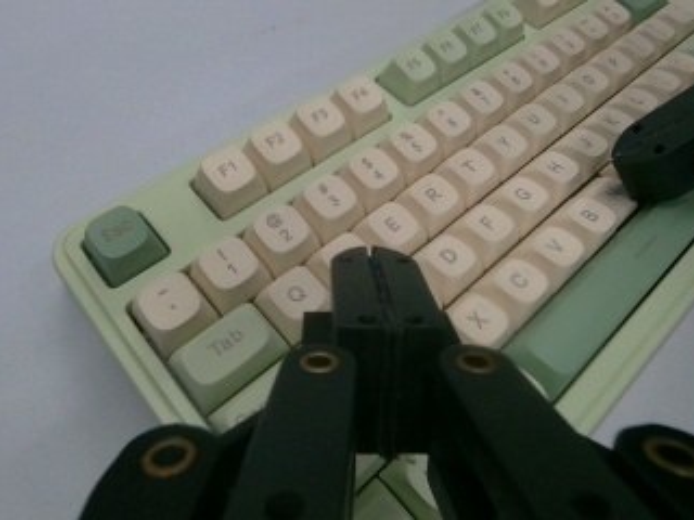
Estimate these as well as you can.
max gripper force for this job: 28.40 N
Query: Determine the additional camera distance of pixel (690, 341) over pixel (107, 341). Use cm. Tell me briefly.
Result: 4.2 cm behind.
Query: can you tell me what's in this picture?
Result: a black robot gripper is held over a green and cream keyboard on a pale, plain surface, with another dark piece reaching in from the right.
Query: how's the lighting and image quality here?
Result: a bit dim and slightly soft
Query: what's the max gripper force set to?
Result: the max gripper force is set to 28.40 N.
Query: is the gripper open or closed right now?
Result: it looks closed
